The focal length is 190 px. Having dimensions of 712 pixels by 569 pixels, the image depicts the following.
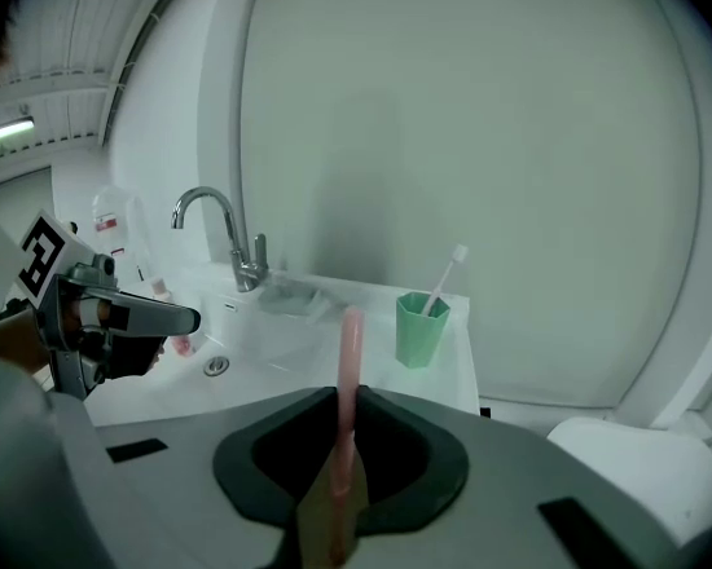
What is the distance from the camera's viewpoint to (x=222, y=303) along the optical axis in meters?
0.44

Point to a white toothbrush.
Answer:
(445,277)

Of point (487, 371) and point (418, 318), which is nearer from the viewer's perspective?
point (418, 318)

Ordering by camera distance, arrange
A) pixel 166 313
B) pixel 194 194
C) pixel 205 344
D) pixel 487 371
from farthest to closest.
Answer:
pixel 487 371
pixel 205 344
pixel 194 194
pixel 166 313

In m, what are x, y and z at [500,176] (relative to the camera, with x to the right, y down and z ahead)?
(0.315, -0.235, 0.344)

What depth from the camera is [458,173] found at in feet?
1.24

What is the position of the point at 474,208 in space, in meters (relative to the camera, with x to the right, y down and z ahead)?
(0.267, -0.171, 0.392)

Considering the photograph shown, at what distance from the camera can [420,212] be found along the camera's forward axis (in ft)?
1.45

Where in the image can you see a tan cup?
(319, 529)

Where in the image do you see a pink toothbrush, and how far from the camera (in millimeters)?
[348, 386], 100 millimeters

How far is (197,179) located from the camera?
1.567ft

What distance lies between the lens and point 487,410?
17.54 inches

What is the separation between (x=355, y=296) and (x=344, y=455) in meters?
0.32

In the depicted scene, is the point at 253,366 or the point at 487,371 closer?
the point at 253,366

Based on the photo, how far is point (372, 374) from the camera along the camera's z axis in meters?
0.26

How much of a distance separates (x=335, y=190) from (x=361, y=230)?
0.13 m

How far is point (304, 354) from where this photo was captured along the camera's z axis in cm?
36.2

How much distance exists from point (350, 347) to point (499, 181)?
477 millimetres

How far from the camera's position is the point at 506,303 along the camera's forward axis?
43.2 cm

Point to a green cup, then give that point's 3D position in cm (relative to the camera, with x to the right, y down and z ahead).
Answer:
(422, 327), at (8.2, 5.3, 23.0)

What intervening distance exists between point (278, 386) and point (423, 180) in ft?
1.82
